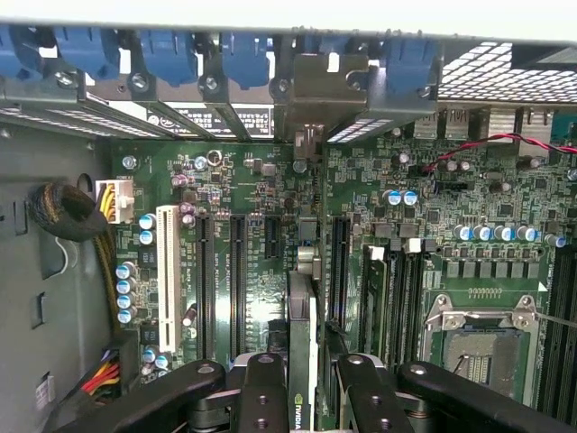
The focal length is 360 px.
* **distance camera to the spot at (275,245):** 8.1 in.
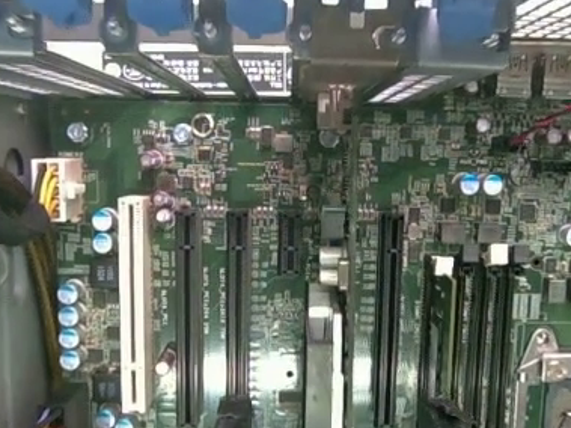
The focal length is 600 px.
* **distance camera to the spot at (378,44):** 5.1 in.
